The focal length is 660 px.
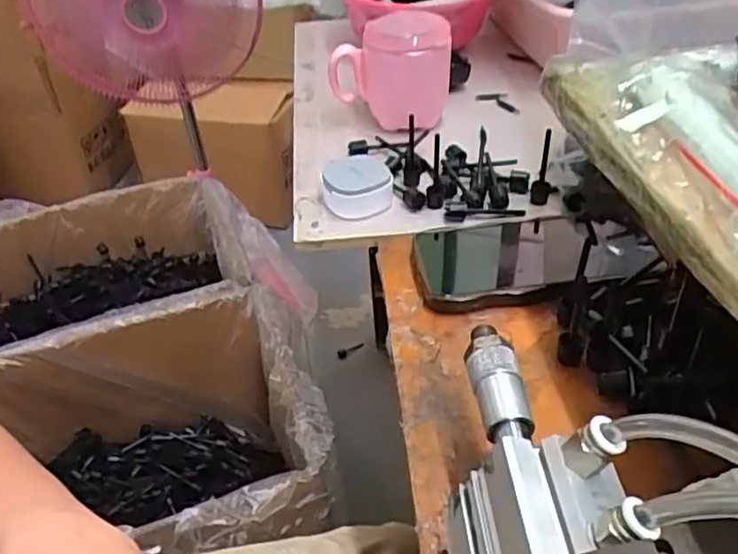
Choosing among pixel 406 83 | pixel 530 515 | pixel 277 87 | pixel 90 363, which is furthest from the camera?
pixel 277 87

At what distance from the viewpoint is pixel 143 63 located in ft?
3.346

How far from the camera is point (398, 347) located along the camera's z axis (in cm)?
41.4

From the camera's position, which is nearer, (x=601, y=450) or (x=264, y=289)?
(x=601, y=450)

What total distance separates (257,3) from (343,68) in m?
0.496

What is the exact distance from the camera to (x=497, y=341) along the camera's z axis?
0.310 meters

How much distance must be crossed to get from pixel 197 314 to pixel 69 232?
384mm

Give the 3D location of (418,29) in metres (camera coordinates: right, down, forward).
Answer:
(0.041, -0.207, 0.551)

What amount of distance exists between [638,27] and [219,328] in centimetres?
59.1

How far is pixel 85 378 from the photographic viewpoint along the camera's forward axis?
84.6 centimetres

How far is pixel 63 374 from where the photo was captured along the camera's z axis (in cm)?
83.6

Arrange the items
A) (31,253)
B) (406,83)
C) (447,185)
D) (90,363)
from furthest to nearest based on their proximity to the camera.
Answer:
(31,253) > (90,363) > (406,83) > (447,185)

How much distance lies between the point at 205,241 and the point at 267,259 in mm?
114

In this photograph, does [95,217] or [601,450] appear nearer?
[601,450]

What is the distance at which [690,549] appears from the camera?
0.255 metres

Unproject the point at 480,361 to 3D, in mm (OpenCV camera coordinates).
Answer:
(52, 39, 306)

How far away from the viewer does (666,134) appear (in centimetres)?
31.1

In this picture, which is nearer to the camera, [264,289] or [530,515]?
[530,515]

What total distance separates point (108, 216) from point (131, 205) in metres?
0.044

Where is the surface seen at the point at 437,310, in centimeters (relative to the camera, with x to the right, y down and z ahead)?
(4.5, 2.2, 43.5)

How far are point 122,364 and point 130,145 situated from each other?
3.491 ft

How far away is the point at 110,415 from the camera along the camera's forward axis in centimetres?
90.0

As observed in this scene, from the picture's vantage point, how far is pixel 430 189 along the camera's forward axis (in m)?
0.529
